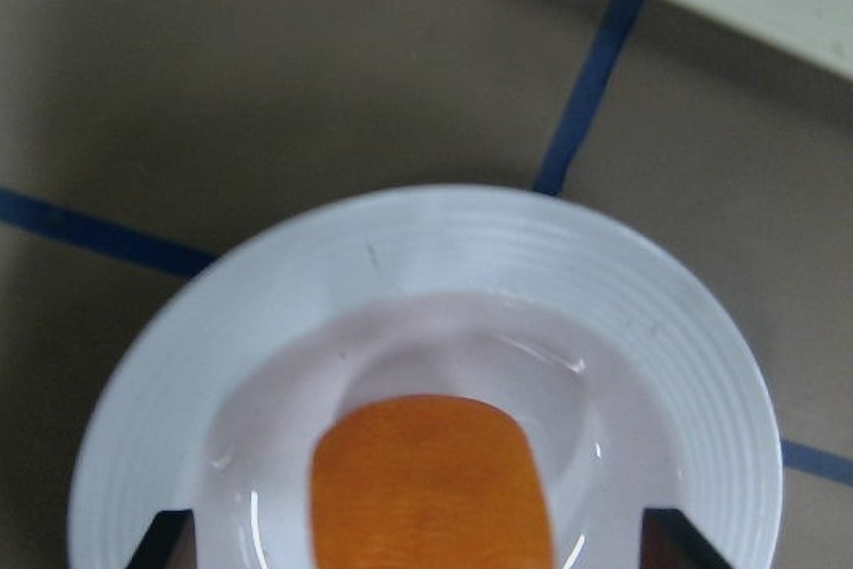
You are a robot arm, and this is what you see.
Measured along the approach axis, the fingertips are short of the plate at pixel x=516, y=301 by 6 centimetres.
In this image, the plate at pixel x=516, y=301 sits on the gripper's right.
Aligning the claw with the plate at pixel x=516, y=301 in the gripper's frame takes 3 centimetres to the right and 4 centimetres up.
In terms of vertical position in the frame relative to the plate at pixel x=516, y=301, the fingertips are further down.
